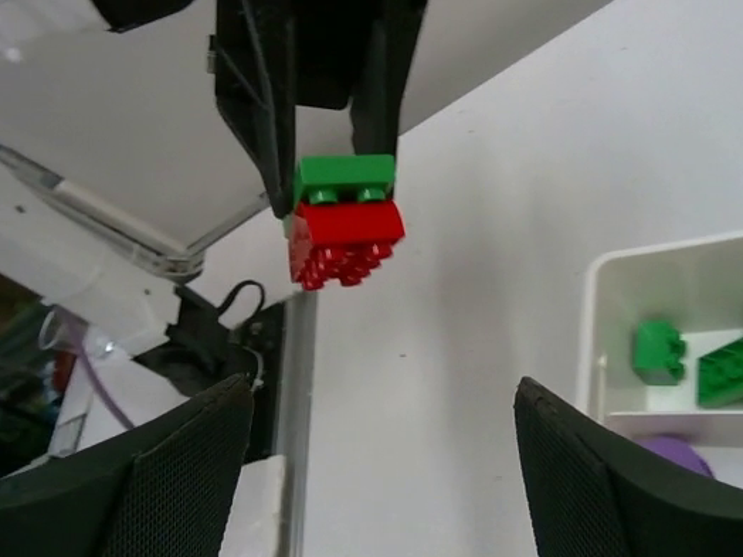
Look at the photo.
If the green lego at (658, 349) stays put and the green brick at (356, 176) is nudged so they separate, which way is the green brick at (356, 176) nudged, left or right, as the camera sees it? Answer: left
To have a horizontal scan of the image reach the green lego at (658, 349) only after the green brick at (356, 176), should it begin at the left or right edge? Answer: left
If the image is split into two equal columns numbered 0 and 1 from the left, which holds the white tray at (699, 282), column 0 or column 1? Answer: column 1
